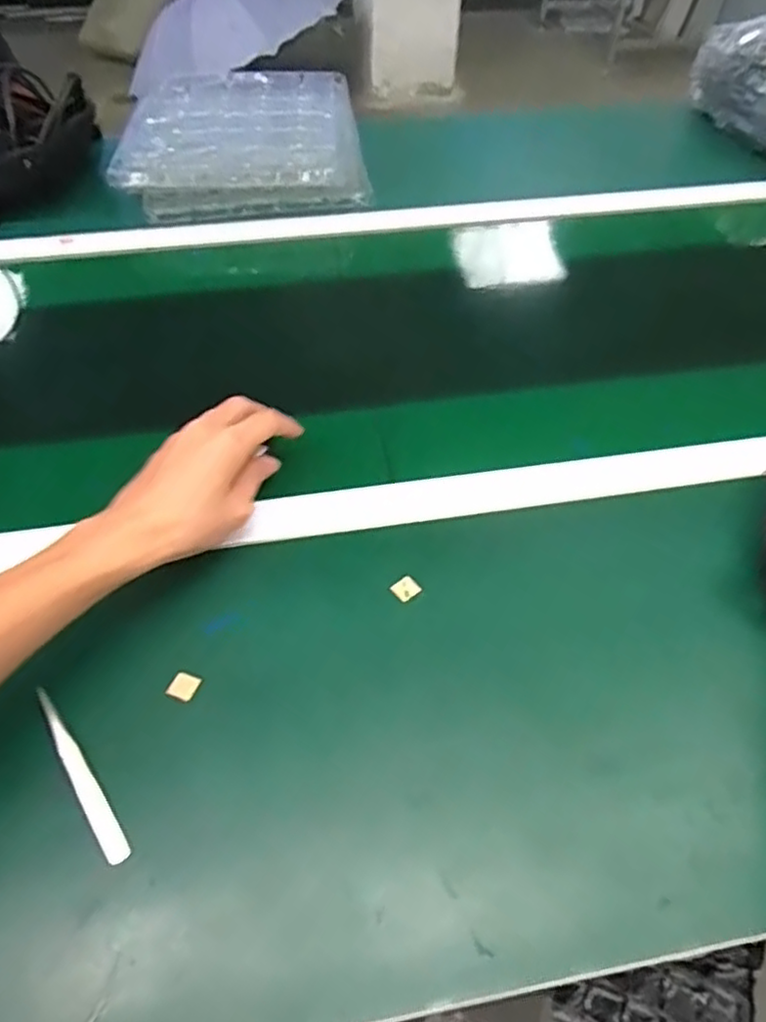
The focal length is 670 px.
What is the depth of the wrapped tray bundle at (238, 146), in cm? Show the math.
Edges: (106, 172), (362, 151)
Real size across the view ≈ 33.7 cm
Size in the image = √((362 - 106)² + (172 - 151)²) = 257 px
Distance from the camera = focal length × real size / size in the image = 670 × 33.7 / 257 = 87.9 cm
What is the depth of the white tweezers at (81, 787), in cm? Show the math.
Edges: (37, 690), (123, 863)
Real size across the view ≈ 11.5 cm
Size in the image = √((123 - 37)² + (863 - 690)²) = 193 px
Distance from the camera = focal length × real size / size in the image = 670 × 11.5 / 193 = 39.9 cm
